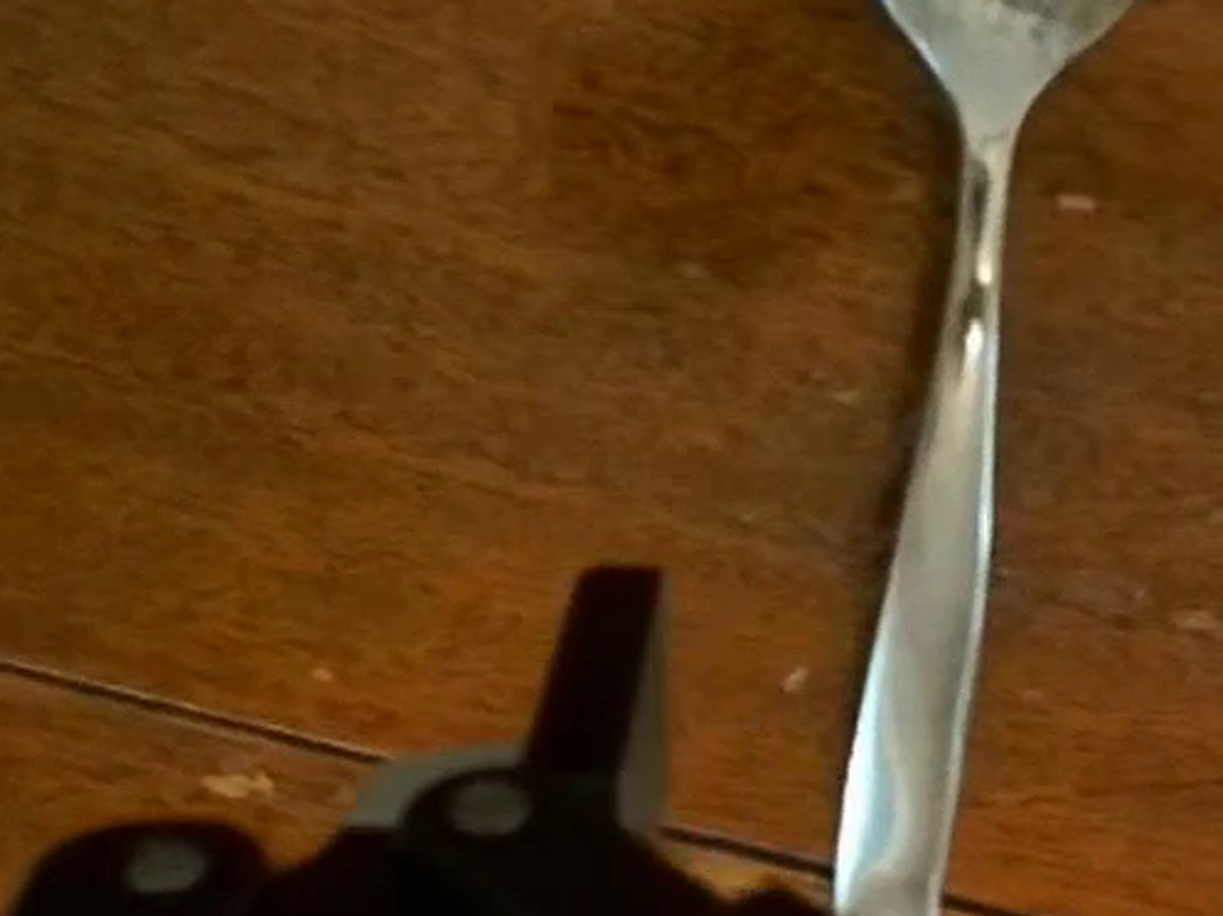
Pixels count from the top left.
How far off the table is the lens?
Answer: 24.2 centimeters
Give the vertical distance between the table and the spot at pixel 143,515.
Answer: 0.0 centimeters
